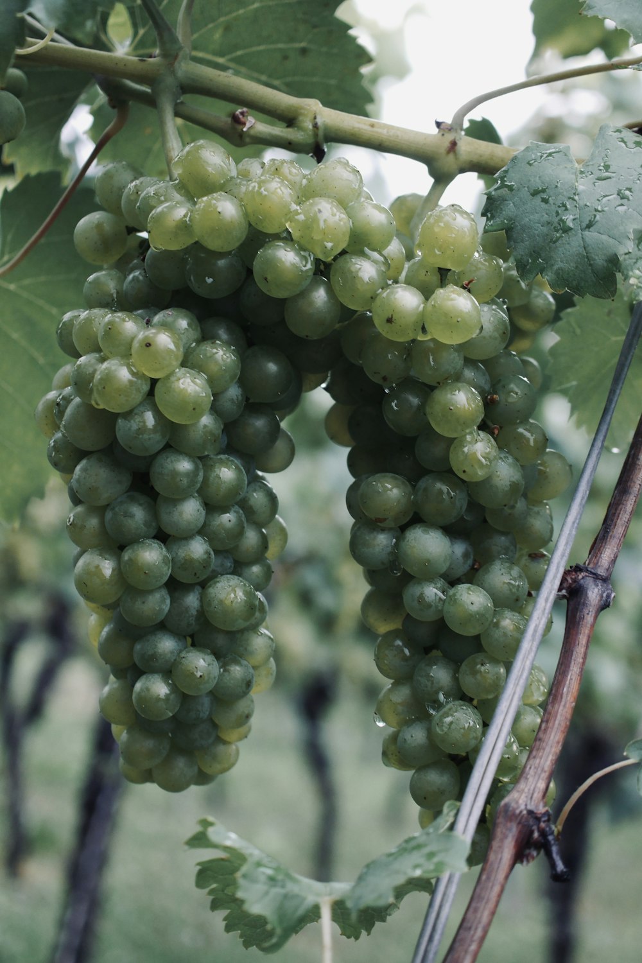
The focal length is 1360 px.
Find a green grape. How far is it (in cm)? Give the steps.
Location: (447, 237)
Endpoints: (441, 267), (455, 204)
Size in pixels = √((455 - 441)² + (267 - 204)²) = 65 px
Physical size ≈ 1.7 cm
Depth = focal length × physical size / size in pixels = 1360 × 1.7 / 65 = 35.6 cm
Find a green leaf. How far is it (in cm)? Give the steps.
Location: (302, 899)
Endpoints: (198, 887), (464, 868)
Size in pixels = √((464 - 198)² + (887 - 868)²) = 267 px
Physical size ≈ 6.4 cm
Depth = focal length × physical size / size in pixels = 1360 × 6.4 / 267 = 32.6 cm
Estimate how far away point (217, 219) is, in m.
0.359
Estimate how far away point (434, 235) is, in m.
0.365
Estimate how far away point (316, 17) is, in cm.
47.6
